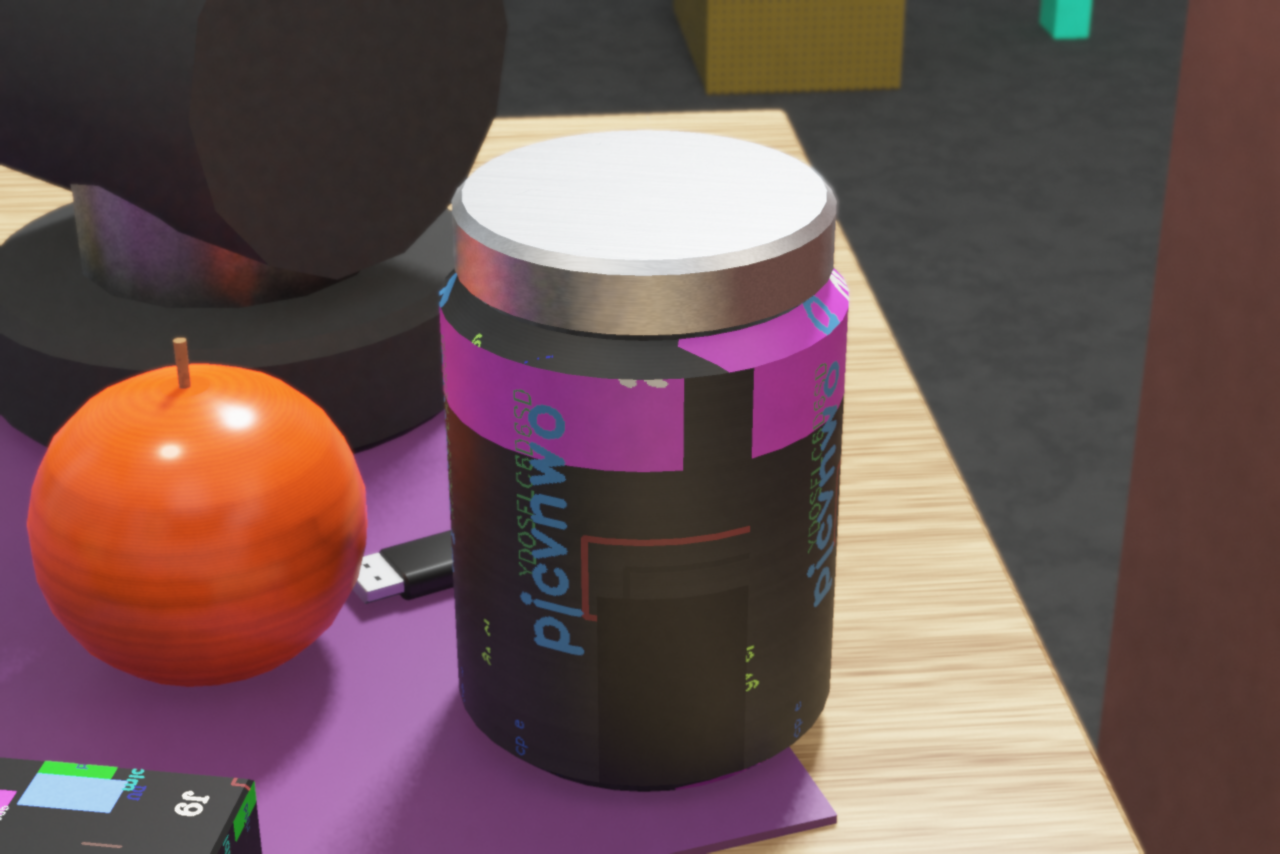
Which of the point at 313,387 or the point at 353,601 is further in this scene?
the point at 313,387

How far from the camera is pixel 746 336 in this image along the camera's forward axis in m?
0.354

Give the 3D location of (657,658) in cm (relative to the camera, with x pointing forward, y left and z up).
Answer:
(37.4, -0.3, -4.2)

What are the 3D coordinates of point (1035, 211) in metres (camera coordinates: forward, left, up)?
(2.968, -0.574, 0.313)

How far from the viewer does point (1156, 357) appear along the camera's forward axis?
32.75 inches

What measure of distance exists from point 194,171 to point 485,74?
9.2 centimetres

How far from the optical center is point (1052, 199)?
301.2 centimetres

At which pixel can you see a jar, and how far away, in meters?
(644, 453), 0.355 meters

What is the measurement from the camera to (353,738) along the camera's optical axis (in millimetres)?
411

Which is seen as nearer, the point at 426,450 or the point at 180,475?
the point at 180,475

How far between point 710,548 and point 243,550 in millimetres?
93

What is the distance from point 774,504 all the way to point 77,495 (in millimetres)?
136

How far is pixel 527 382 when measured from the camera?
1.165 ft

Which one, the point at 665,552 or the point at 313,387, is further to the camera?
the point at 313,387

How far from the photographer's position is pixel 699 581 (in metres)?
0.368

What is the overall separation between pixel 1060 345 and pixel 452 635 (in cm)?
219.2

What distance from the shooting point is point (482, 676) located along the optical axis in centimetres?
39.6

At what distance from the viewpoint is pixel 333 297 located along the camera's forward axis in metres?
0.521
